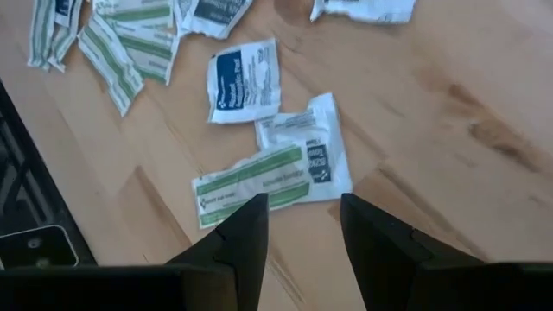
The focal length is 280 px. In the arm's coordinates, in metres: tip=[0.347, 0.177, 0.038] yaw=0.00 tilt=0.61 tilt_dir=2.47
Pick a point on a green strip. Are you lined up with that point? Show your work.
Green strip: at (285, 158)
Spot straight below the gripper: (342, 190)
Offset right in the image ≈ -0.032 m
Offset up in the image ≈ 0.017 m
Image right, in the arm's axes = (cos(yaw), sin(yaw)) = (cos(0.00), sin(0.00)) = (1.000, 0.000)
Image up, in the arm's axes = (-sin(yaw), cos(yaw)) = (0.000, 1.000)
Move = offset right · image right + offset up · image up = -0.032 · (1.000, 0.000) + 0.017 · (0.000, 1.000) = (-0.032, 0.017) m
Target = tip + move = (0.347, 0.177) + (-0.032, 0.017) = (0.315, 0.194) m
Distance to move = √((-0.032)² + 0.017²) = 0.036 m
Lined up (within 0.02 m)? 0.036 ≥ 0.02, so no
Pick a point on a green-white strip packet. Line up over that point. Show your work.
Green-white strip packet: at (100, 47)
Spot straight below the gripper: (342, 190)
Offset right in the image ≈ -0.196 m
Offset up in the image ≈ 0.108 m
Image right, in the arm's axes = (cos(yaw), sin(yaw)) = (cos(0.00), sin(0.00)) = (1.000, 0.000)
Image up, in the arm's axes = (-sin(yaw), cos(yaw)) = (0.000, 1.000)
Move = offset right · image right + offset up · image up = -0.196 · (1.000, 0.000) + 0.108 · (0.000, 1.000) = (-0.196, 0.108) m
Target = tip + move = (0.347, 0.177) + (-0.196, 0.108) = (0.151, 0.285) m
Distance to move = √((-0.196)² + 0.108²) = 0.224 m
Lined up before the move (within 0.02 m)? 0.224 ≥ 0.02, so no
